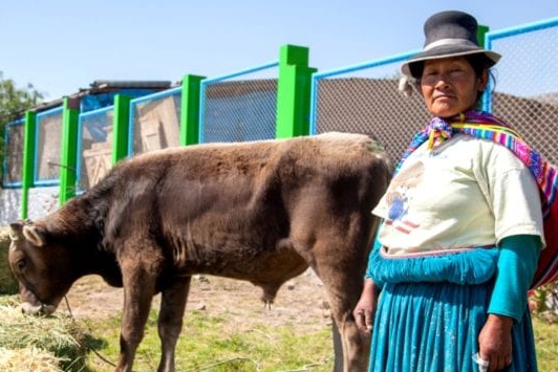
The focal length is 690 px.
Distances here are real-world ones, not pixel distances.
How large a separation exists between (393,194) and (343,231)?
207 centimetres

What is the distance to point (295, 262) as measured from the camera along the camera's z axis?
5.22 metres

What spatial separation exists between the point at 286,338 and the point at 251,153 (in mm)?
2789

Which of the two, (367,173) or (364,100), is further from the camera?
(364,100)

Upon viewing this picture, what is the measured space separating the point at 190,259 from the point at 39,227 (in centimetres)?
154

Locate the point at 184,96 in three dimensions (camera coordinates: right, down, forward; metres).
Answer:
(-1.74, -1.64, 12.61)

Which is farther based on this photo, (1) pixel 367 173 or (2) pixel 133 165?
(2) pixel 133 165

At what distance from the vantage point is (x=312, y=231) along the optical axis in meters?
4.84

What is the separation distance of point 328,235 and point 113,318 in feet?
14.8

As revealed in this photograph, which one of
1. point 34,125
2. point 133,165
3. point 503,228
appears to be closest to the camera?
point 503,228

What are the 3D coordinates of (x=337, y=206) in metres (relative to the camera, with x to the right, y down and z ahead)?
(0.40, 0.15, 4.81)

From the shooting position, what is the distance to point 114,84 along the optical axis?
20.3 metres

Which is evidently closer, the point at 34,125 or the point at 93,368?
the point at 93,368

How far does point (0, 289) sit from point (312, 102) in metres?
5.28

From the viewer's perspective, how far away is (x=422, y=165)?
262cm

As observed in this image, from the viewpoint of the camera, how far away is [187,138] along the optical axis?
41.1 ft

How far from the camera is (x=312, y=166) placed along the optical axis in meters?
4.97

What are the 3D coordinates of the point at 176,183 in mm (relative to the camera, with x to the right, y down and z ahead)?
(-841, -18, 5637)

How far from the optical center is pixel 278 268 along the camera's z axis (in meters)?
5.31

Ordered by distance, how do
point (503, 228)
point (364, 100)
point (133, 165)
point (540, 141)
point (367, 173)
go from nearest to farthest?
1. point (503, 228)
2. point (367, 173)
3. point (133, 165)
4. point (540, 141)
5. point (364, 100)

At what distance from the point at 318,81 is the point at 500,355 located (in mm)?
8414

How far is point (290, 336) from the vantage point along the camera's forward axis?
7484 millimetres

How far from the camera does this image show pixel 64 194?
15835 millimetres
